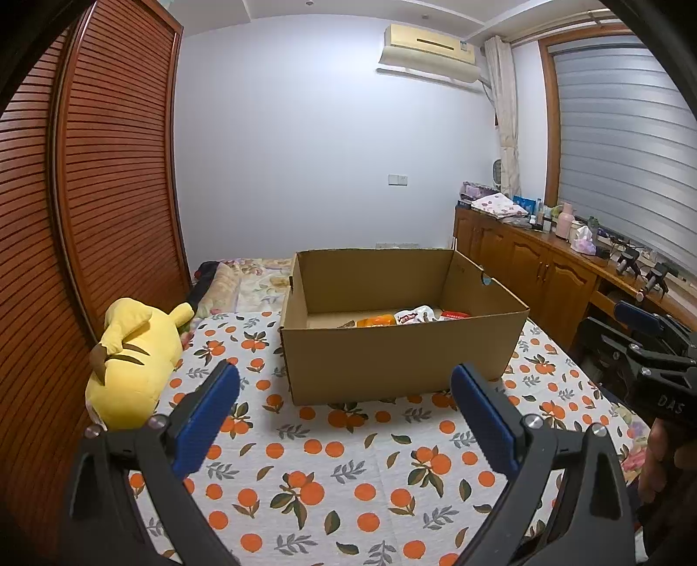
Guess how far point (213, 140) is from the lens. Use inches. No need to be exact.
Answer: About 67 in.
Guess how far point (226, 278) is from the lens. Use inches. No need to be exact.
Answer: About 43 in.
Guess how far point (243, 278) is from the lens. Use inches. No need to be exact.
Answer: About 49 in.
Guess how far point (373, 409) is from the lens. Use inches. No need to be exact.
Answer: About 12 in.
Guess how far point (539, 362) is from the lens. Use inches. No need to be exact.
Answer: About 14 in.
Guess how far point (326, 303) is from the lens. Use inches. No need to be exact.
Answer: About 20 in.
